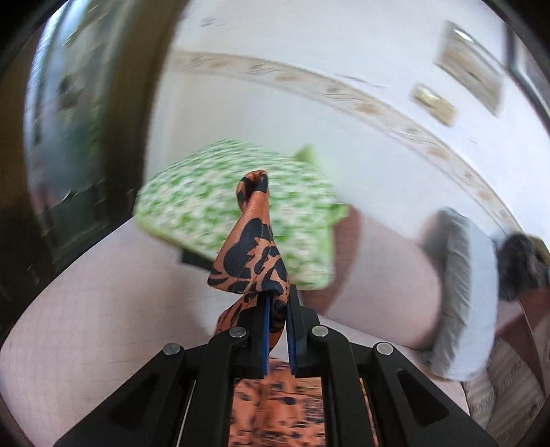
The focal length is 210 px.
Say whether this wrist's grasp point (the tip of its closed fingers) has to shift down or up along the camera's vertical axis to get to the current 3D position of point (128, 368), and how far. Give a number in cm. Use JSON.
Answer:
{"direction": "down", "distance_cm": 20.4}

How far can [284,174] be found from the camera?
0.49 meters

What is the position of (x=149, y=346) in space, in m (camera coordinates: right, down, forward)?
(-0.241, 0.211, 0.316)

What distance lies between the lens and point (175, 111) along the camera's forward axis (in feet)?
2.48

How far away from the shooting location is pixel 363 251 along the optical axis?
55.1 cm

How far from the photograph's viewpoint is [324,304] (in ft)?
1.81

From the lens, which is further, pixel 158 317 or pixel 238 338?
pixel 158 317

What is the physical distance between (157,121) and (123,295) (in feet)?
2.48

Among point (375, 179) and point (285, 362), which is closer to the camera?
point (285, 362)

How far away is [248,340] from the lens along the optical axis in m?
0.08

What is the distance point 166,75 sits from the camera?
23.80 inches

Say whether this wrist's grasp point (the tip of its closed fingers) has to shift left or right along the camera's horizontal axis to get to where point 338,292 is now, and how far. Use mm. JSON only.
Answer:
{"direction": "right", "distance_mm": 169}

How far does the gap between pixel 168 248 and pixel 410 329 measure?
2.474 ft

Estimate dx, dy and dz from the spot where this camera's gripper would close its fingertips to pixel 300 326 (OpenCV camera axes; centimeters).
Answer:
(1.2, 0.4, -4.4)

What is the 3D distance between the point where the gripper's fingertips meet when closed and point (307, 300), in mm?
477

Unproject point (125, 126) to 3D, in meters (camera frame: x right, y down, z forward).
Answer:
(-0.594, -0.441, 0.599)

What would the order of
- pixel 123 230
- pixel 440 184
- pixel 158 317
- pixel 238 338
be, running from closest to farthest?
pixel 238 338, pixel 158 317, pixel 123 230, pixel 440 184

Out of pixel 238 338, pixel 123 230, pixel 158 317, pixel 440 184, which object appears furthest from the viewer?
pixel 440 184

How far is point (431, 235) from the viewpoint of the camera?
0.68 m

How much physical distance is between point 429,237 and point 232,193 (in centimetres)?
76.1

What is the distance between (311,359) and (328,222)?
18.55 inches

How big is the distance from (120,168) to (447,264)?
1347 millimetres

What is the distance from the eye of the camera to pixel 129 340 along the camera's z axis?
303mm

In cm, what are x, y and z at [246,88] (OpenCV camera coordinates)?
(-10.5, -55.0, 64.1)

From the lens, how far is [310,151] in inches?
26.79

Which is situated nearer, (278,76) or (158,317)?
(158,317)
